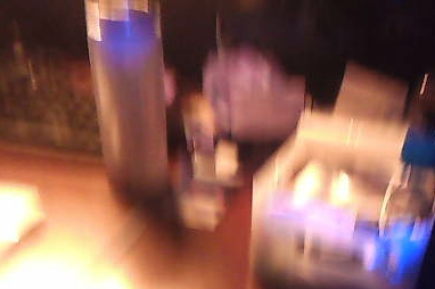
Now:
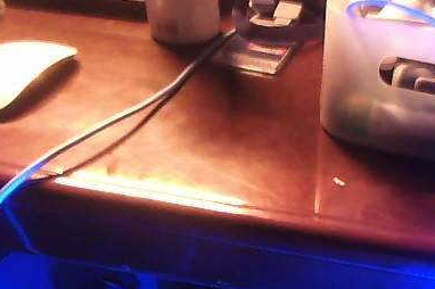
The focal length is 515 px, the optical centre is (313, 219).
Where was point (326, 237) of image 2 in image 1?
out of view
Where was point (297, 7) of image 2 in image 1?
[234, 154]
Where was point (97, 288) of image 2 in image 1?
out of view
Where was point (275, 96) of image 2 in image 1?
[213, 244]
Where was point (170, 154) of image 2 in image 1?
out of view
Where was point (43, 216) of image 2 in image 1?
out of view
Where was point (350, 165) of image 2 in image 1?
out of view
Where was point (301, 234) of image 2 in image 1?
out of view
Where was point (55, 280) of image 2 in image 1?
out of view
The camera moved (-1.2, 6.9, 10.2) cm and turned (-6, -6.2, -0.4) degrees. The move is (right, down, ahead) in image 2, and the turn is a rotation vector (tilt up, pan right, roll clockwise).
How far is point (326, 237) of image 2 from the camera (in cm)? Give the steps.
Same point in image 1: out of view, so can't triangulate
Depth ~ 29.1 cm
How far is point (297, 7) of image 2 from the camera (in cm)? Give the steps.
Same point in image 1: (234, 154)
Lens distortion: small
Without the rotation = (234, 154) rotated by (6, 6.2, 0.4) degrees = (290, 99)
Shift in y = 99 - 7 = 92 px
Pixels from centre = 99 - 219 = -120 px
Depth = (focal length * move down - pixels from centre * move ahead) / shift = (515 * 6.9 - (-120) * 10.2) / 92 = (3553.5 - (-1224)) / 92 = 4777.5 / 92 = 51.9 cm
